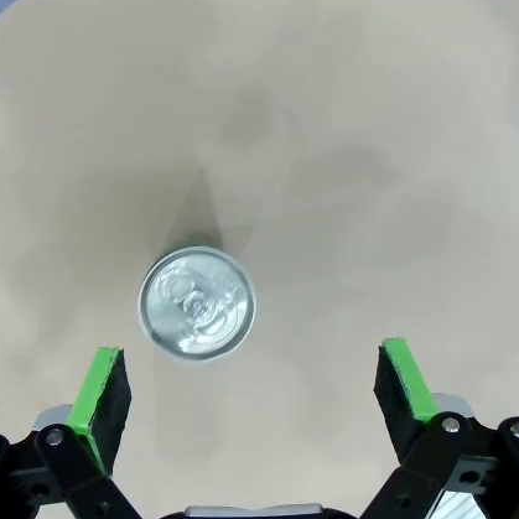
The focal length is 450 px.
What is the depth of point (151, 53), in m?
0.305
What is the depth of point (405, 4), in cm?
32.4
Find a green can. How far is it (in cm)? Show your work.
Position in the image: (197, 304)
Opposite edges: (155, 263), (237, 345)
Apparent size = √((237 − 155)² + (345 − 263)²) = 116 px
True size ≈ 5.2 cm
Distance from the camera = focal length × true size ÷ apparent size = 450 × 5.2 ÷ 116 = 20.2 cm
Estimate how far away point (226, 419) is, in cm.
33.6
